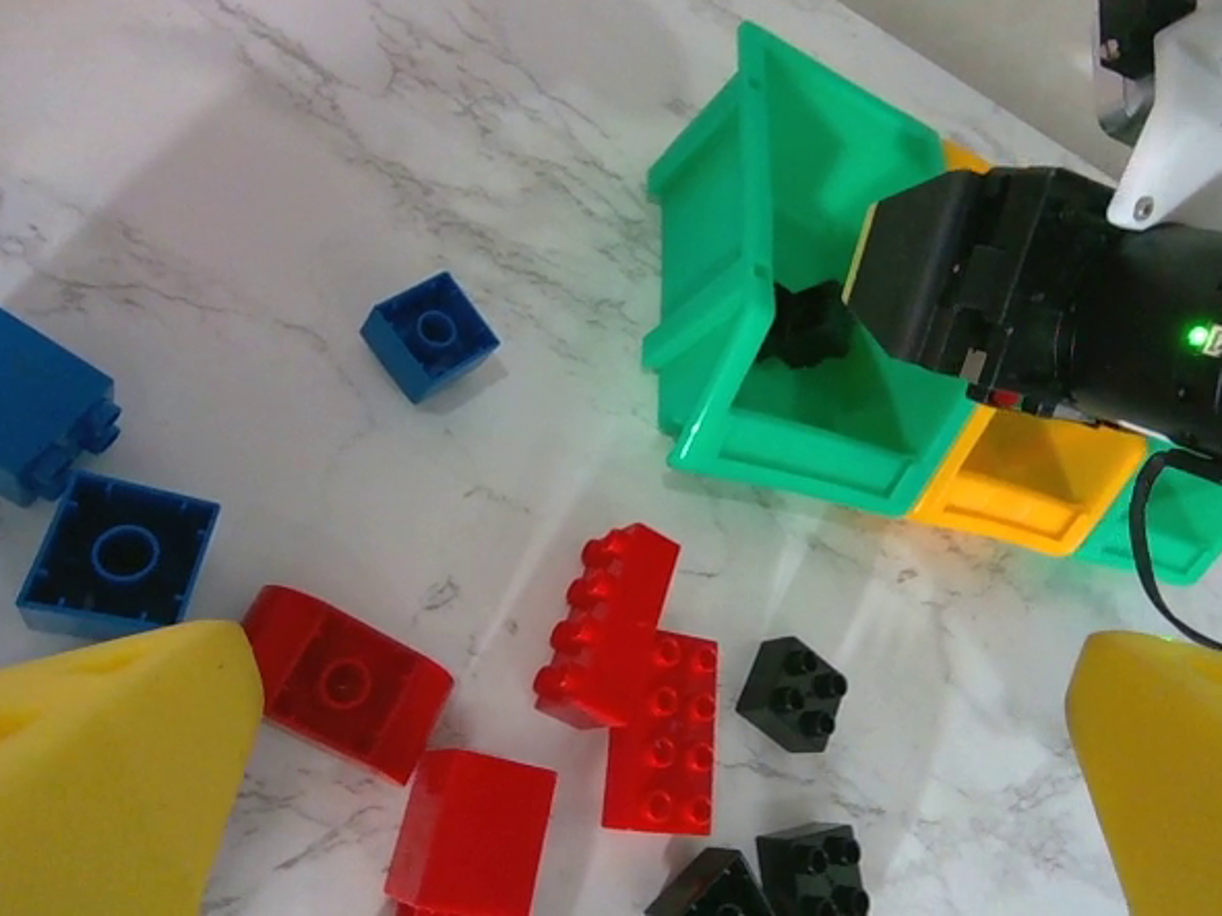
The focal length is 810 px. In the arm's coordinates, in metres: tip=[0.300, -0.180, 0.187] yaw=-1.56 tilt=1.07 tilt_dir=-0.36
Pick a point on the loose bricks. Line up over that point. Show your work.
Loose bricks: at (350, 679)
Going straight down, the gripper lands at: (338, 733)
Error right in the image ≈ 0.001 m
Error up in the image ≈ 0.014 m
Image right, in the arm's axes = (cos(yaw), sin(yaw)) = (cos(-1.56), sin(-1.56)) = (0.011, -1.000)
Image up, in the arm's axes = (-sin(yaw), cos(yaw)) = (1.000, 0.011)
Move = error right · image right + error up · image up = 0.001 · (0.011, -1.000) + 0.014 · (1.000, 0.011) = (0.014, -0.001) m
Goal = tip + move = (0.300, -0.180) + (0.014, -0.001) = (0.314, -0.181) m
Distance to move = √(0.014² + (-0.001)²) = 0.014 m
Lined up already (within 0.02 m)? 0.014 < 0.02, so yes
